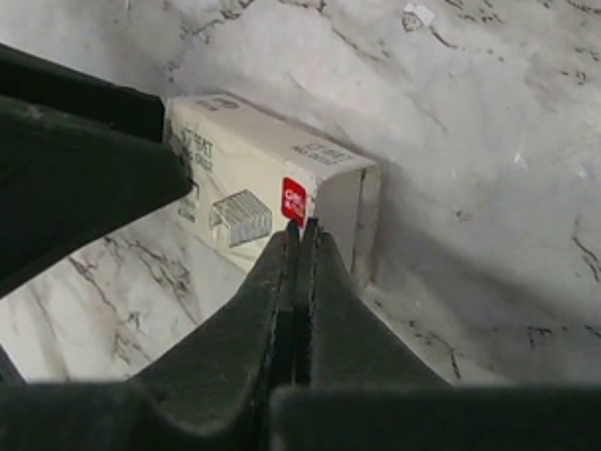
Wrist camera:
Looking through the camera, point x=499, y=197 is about 14.0 cm away.
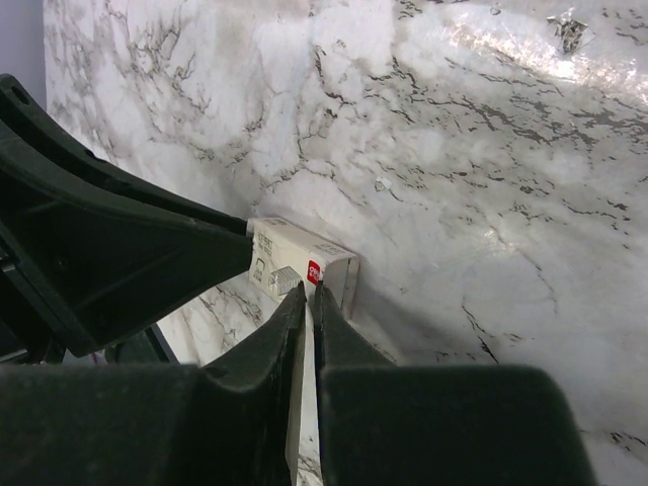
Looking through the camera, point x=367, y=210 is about 15.0 cm away.
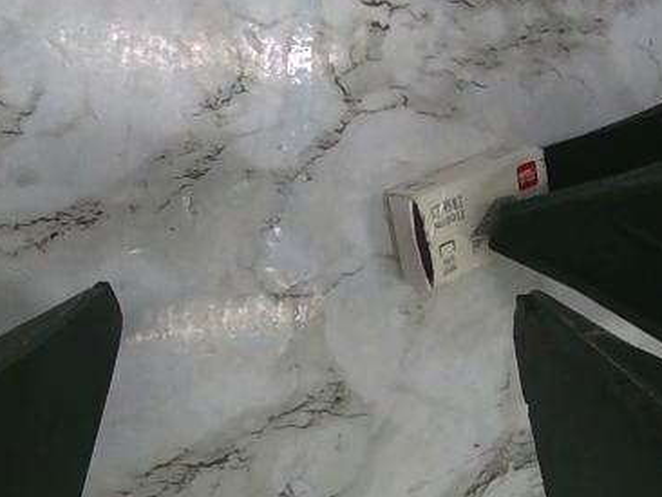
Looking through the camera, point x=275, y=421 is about 21.3 cm away.
